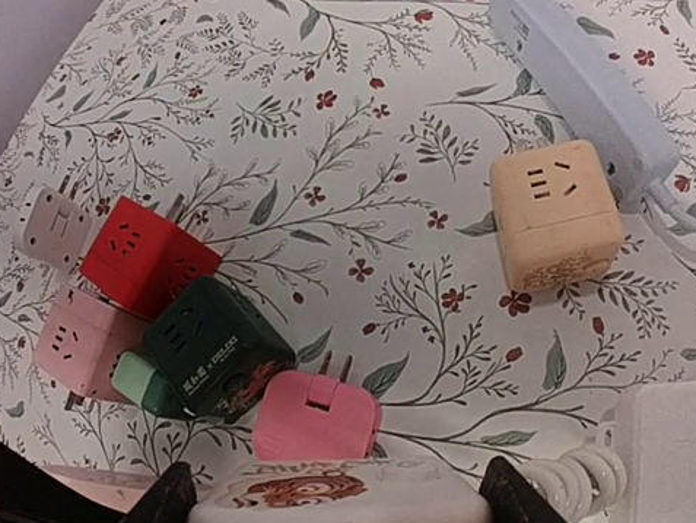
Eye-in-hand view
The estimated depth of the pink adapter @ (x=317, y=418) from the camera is 0.259 m.
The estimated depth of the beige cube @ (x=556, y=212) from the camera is 0.216 m.
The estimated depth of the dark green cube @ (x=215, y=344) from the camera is 0.244 m.
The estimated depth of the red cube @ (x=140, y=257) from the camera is 0.276 m.
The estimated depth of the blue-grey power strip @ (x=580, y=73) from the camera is 0.247 m.
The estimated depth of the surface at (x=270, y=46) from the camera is 0.390 m.
